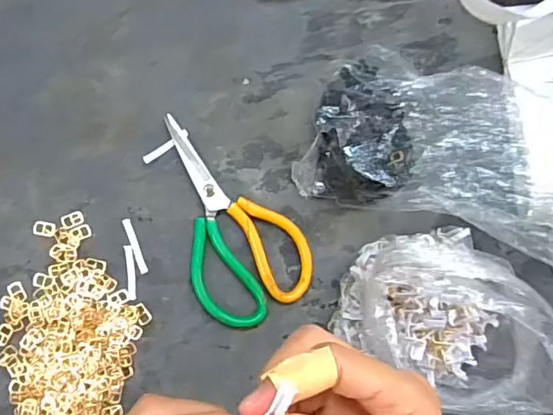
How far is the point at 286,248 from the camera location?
47.5 centimetres

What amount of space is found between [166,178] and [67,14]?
178 millimetres

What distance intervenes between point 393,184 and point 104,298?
257 mm

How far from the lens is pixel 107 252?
0.430m

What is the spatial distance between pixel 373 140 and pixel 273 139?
0.308 ft

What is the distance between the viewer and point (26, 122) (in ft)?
1.402

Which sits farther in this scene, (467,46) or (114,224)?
(467,46)

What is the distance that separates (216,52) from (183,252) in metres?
0.190

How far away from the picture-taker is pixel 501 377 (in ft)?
1.426

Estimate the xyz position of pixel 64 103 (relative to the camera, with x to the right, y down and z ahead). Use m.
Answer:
(-0.192, -0.094, 0.439)

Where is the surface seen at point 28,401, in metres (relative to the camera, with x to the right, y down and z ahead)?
(-0.206, 0.162, 0.394)

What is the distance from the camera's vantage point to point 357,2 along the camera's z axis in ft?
1.709

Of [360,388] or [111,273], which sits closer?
[360,388]

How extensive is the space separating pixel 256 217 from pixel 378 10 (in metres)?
0.236

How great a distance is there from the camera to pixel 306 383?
7.87 inches

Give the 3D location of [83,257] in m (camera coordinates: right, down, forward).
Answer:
(-0.169, 0.044, 0.424)

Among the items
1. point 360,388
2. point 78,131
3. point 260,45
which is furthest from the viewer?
point 260,45

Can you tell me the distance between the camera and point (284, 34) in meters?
0.499

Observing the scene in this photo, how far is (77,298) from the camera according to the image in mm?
415

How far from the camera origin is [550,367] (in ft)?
1.310

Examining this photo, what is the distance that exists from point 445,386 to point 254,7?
14.67 inches

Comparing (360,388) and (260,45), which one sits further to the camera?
(260,45)

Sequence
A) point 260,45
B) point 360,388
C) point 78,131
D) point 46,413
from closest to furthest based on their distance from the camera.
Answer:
1. point 360,388
2. point 46,413
3. point 78,131
4. point 260,45
